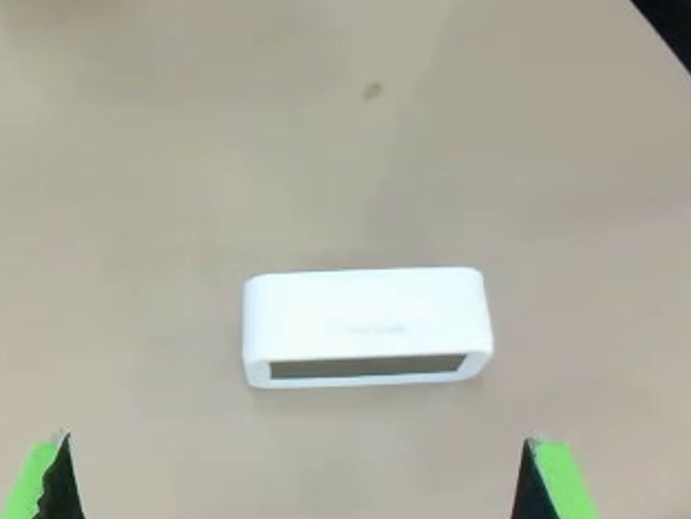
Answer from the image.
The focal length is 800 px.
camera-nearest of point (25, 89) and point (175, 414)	point (175, 414)
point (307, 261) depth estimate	510 mm
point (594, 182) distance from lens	546 mm
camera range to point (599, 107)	572 mm
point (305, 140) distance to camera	545 mm
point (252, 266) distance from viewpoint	506 mm
